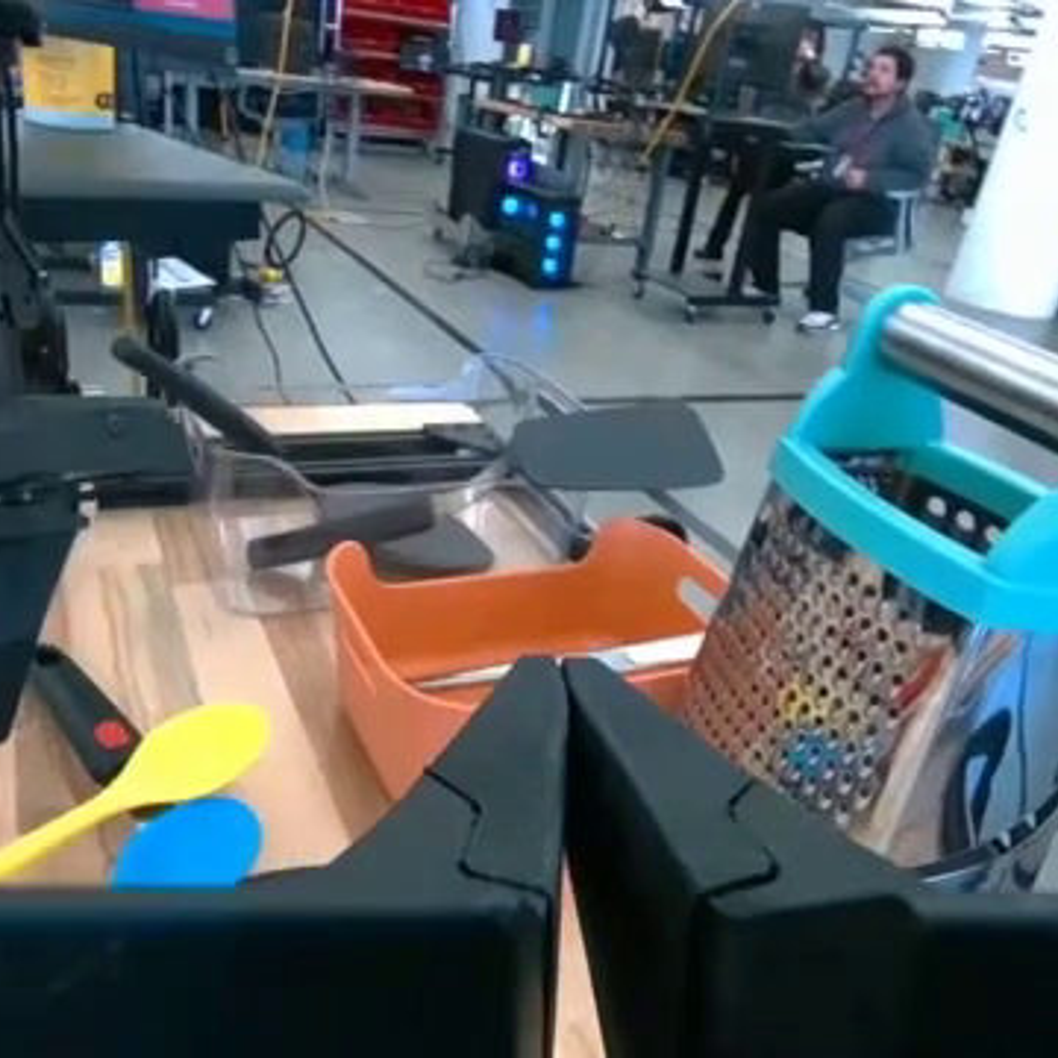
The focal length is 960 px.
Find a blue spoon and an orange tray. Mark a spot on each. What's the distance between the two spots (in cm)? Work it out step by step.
Blue spoon: at (192, 850), depth ≈ 37.1 cm
Orange tray: at (427, 630), depth ≈ 52.2 cm
Gap in the image plane ≈ 11.0 cm
Depth gap = 52.2 − 37.1 = 15.1 cm
Straight-line distance = √(gap in the image plane² + depth gap²) = √(11.0² + 15.1²) = 18.7 cm
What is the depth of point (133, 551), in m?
0.604
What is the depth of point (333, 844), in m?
0.413
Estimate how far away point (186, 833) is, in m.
0.377
